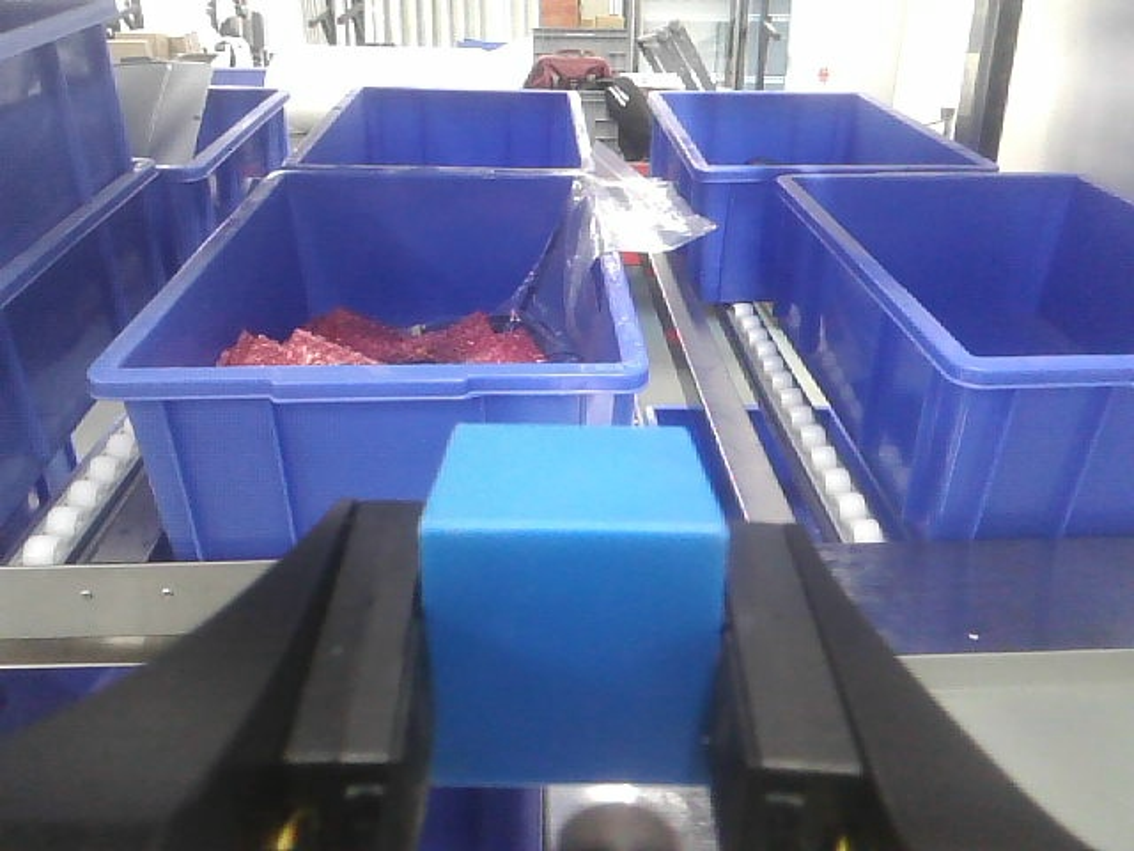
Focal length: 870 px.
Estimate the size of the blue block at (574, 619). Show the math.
Real size ≈ 4.4 cm
Endpoints: (574, 428), (574, 780)
Apparent size = 780 − 428 = 352 px
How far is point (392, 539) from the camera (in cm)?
10.4
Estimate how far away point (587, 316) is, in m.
0.775
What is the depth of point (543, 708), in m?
0.105
